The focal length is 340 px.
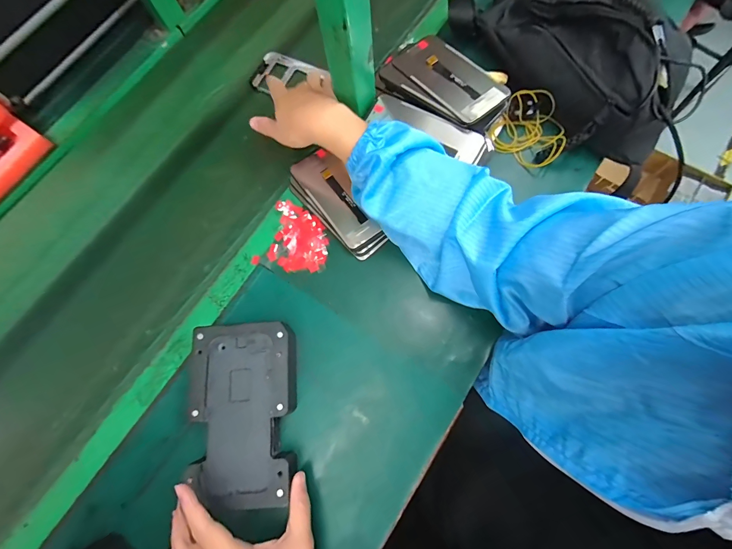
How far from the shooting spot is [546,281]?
10.83 inches

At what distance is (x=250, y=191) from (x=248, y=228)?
5.9cm

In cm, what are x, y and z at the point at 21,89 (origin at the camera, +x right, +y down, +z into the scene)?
(-54.1, -29.1, 52.8)

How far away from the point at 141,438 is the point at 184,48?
0.616 metres

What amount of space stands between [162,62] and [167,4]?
9.0 centimetres

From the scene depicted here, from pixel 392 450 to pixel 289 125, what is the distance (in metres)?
0.405

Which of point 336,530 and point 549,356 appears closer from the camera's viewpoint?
point 549,356

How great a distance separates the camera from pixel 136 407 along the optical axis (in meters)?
0.409

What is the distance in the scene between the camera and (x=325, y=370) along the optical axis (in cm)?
41.2

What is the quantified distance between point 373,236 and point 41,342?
0.476 metres

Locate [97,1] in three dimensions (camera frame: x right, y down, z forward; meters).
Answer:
(-0.429, -0.436, 0.538)

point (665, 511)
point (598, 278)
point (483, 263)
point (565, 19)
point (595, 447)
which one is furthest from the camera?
point (565, 19)

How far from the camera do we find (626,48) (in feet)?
1.273

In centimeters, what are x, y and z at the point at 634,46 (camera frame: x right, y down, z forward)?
(30.5, -26.0, 38.2)

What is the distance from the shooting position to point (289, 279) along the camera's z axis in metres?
0.438

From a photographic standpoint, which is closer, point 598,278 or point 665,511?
point 665,511

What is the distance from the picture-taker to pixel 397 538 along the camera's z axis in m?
0.457

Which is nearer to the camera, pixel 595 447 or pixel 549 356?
pixel 595 447

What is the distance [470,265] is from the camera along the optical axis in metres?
0.332

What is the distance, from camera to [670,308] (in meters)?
0.199

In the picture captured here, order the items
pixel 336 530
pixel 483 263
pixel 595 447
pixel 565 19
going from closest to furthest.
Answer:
pixel 595 447
pixel 483 263
pixel 336 530
pixel 565 19

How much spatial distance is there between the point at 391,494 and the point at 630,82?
1.773 feet

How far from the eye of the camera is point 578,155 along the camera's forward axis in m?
0.454
